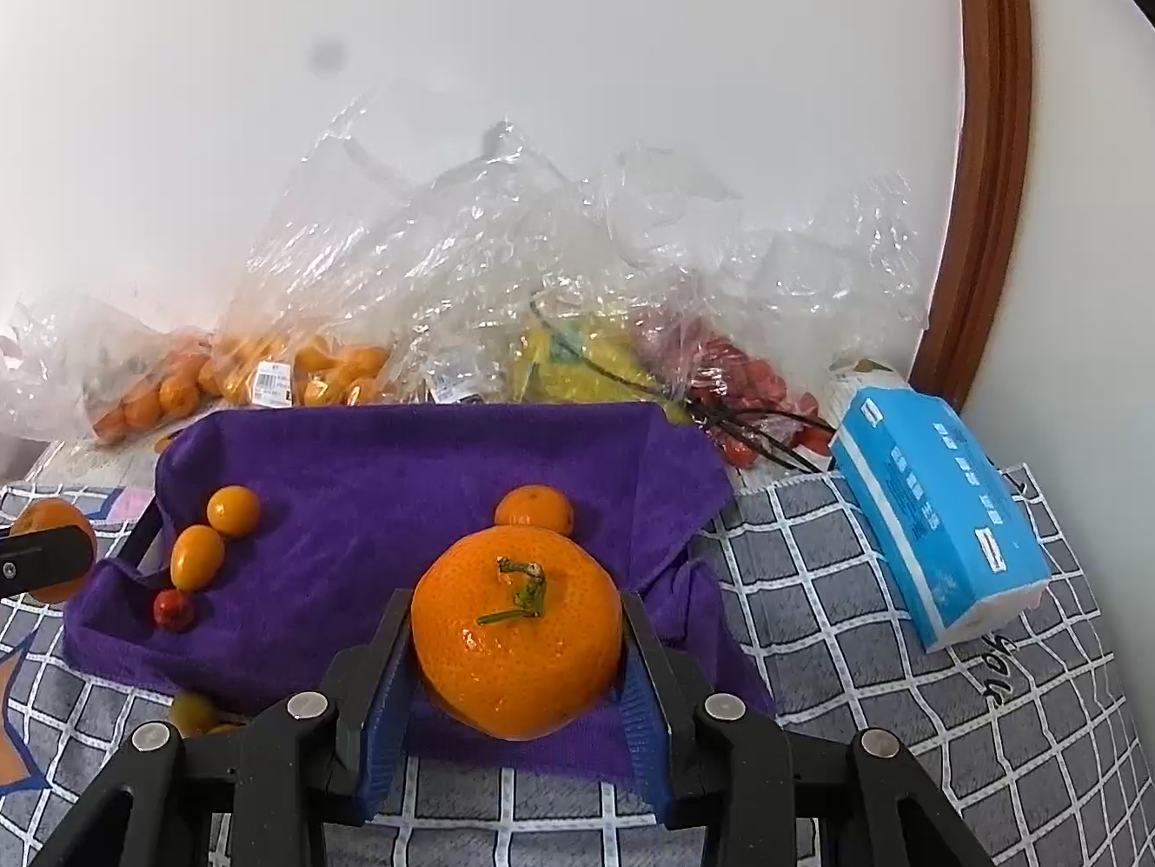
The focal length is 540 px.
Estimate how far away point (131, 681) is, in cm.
22.3
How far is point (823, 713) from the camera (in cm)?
20.0
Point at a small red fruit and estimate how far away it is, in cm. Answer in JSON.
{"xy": [175, 612], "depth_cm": 24.8}
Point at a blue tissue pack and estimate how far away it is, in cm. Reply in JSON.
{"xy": [966, 561], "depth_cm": 18.9}
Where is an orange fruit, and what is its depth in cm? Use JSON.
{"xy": [513, 675], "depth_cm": 8.8}
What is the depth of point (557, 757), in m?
0.195
